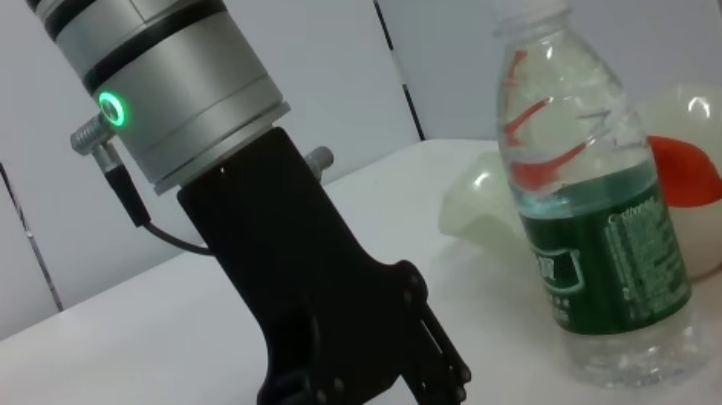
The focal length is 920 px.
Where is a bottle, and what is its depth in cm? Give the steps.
Pixel: (583, 178)
Edges: (516, 202), (654, 162)
Size in pixels = sqrt((654 - 516)**2 + (202 - 162)**2) = 144 px
Real size ~ 5.8 cm
Depth = focal length * real size / size in pixels = 920 * 5.8 / 144 = 37.1 cm
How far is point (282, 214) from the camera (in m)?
0.318
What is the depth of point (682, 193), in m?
0.466
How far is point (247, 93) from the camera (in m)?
0.325
